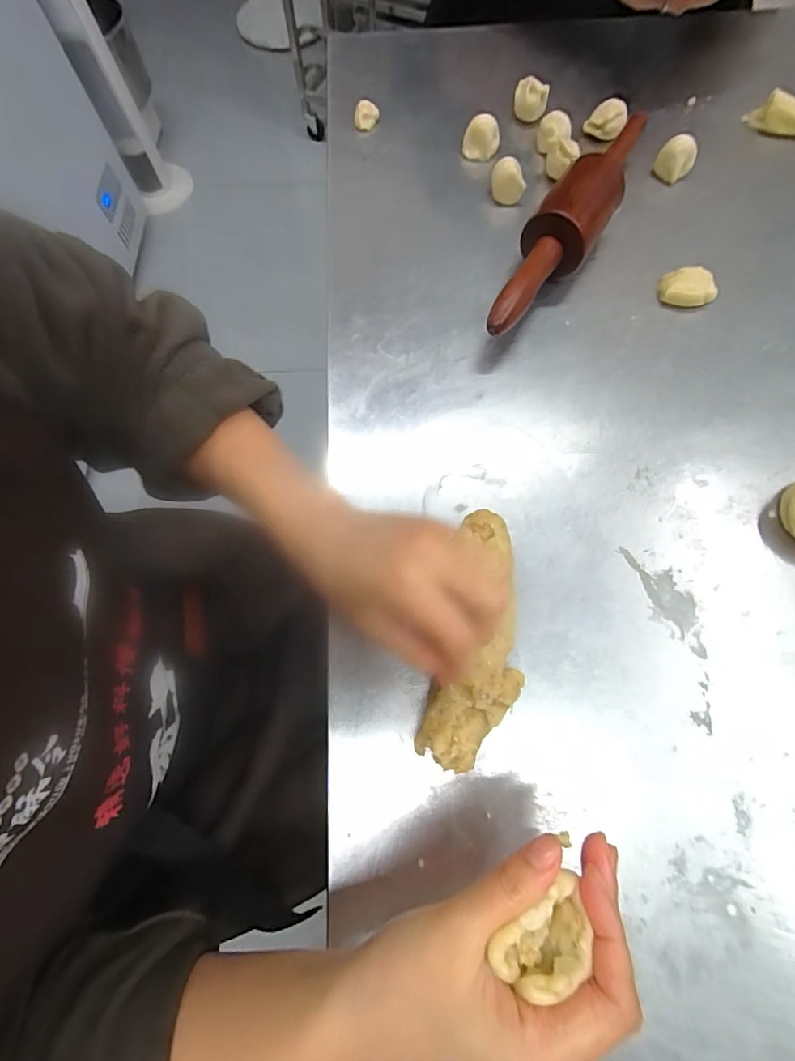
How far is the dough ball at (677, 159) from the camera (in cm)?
46.2
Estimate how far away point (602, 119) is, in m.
0.476
